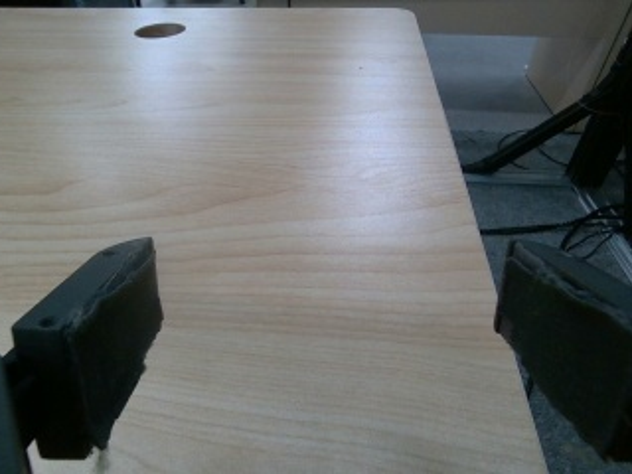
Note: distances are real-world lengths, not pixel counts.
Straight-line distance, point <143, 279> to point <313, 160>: 6.4 in.
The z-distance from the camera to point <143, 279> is 3.3 in.
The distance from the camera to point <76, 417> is 2.6 in.
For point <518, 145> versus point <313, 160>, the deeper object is point <518, 145>.
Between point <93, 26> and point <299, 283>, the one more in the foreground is point <299, 283>.
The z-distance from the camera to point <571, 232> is 48.3 in.
